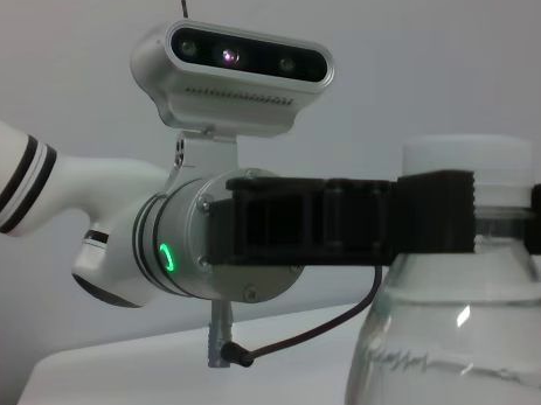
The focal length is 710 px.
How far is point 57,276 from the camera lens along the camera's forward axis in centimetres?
72.9

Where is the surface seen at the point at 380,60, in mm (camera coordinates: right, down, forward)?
(112, -145, 720)

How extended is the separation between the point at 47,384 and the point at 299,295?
273mm

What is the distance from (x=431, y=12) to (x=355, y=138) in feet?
0.48

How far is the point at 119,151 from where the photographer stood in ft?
2.32

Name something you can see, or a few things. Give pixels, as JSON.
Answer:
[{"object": "bottle", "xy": [463, 385]}]

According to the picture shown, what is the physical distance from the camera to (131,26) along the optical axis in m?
0.68

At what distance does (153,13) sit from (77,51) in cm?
8.0

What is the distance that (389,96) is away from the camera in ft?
2.40

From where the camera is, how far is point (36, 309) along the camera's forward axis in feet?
2.40

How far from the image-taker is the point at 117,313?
2.449 feet

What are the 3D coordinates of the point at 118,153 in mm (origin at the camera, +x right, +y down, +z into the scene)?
(-151, -49, 708)

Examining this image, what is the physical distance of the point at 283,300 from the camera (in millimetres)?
780

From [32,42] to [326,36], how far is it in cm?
28.1

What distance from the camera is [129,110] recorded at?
699 mm
